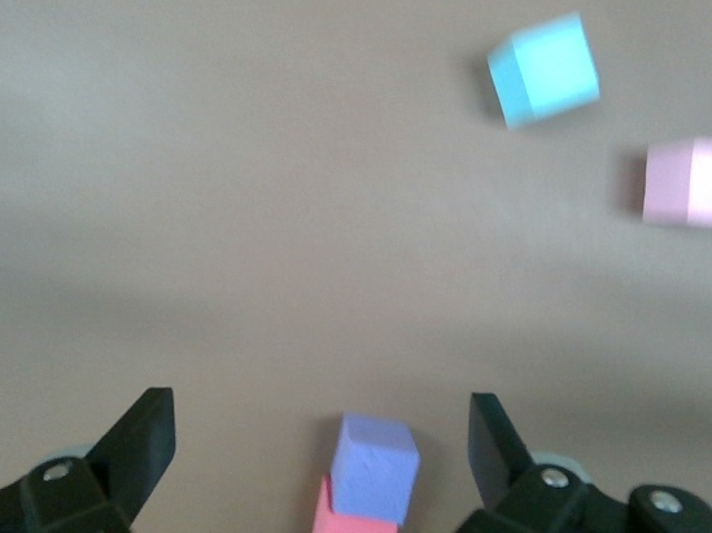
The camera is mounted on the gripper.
The remaining forward travel before the fingers are even with the pink block located at x=703, y=177 is 26.1 cm.
The remaining forward travel before the fingers are even with the purple block located at x=374, y=468 is 22.4 cm.
In the gripper's frame, the pink block located at x=703, y=177's up/down displacement from the approach line is 8.2 cm up.
In the wrist camera frame, the gripper points at the purple block located at x=374, y=468 by going down.
The left-right offset of the pink block located at x=703, y=177 with respect to the end effector is 30.2 cm right.
